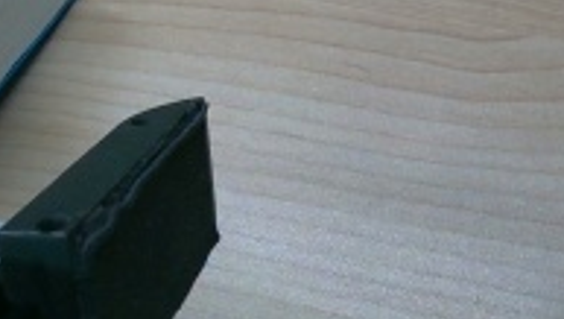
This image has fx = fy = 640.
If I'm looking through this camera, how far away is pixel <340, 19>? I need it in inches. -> 7.0 inches
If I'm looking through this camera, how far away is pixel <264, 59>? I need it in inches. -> 7.1 inches
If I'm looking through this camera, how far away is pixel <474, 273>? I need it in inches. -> 5.5 inches
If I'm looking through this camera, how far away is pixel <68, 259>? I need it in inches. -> 2.7 inches
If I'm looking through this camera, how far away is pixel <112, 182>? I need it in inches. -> 3.1 inches
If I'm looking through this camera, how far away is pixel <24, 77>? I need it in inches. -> 7.8 inches
